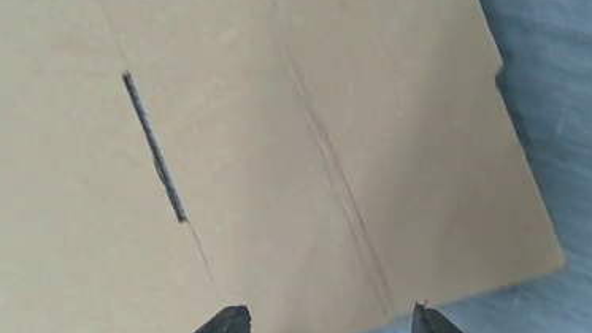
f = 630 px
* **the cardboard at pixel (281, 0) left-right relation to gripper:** Left
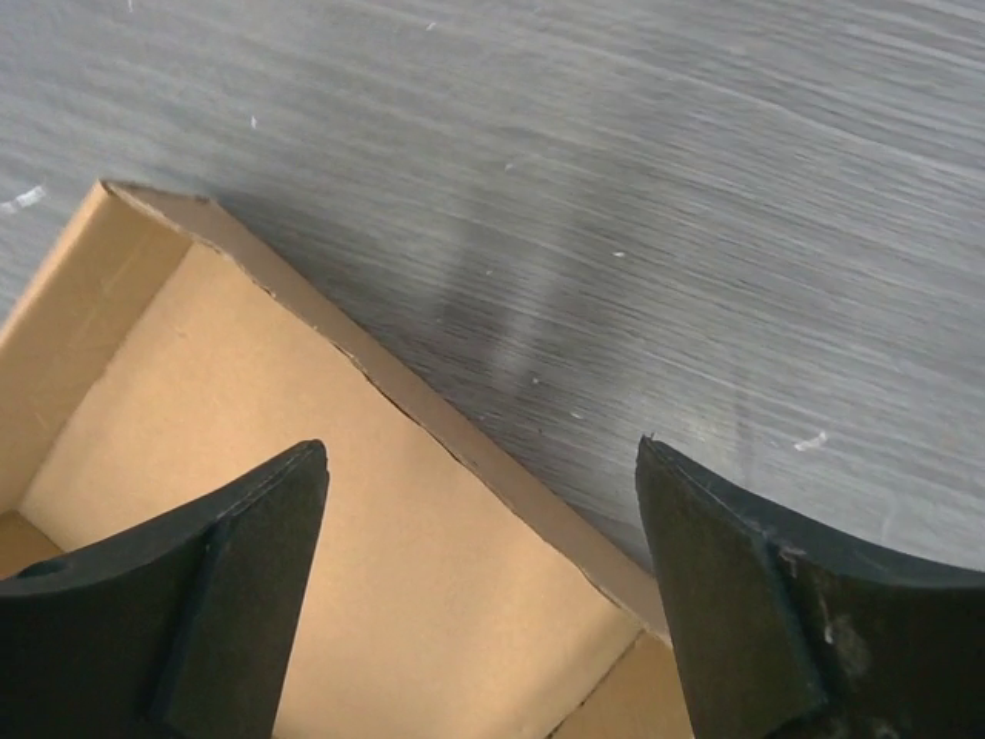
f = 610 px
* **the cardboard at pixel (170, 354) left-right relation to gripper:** Left
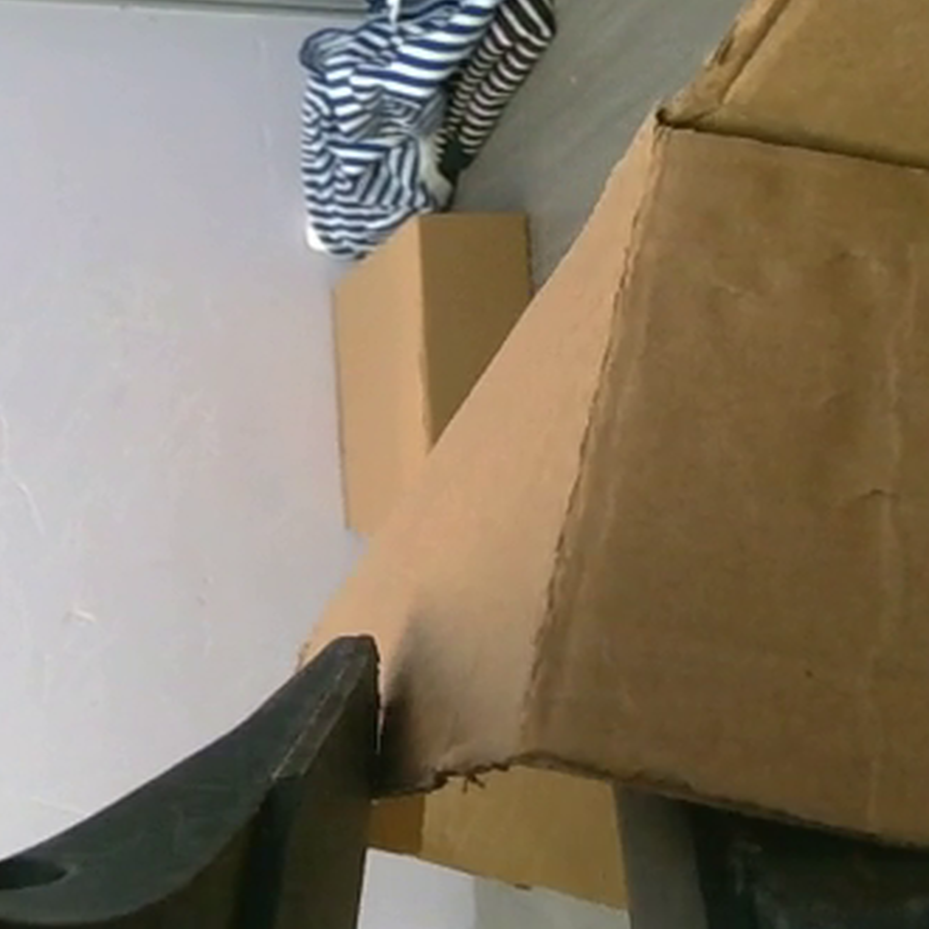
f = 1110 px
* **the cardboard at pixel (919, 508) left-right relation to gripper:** Right
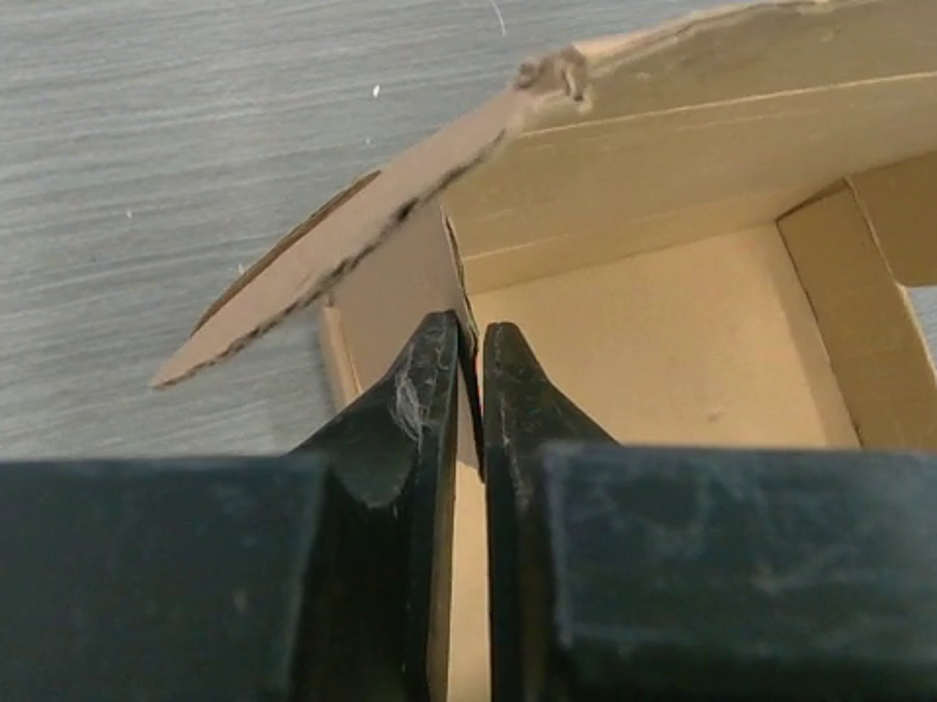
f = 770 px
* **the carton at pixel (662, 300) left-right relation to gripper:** Right
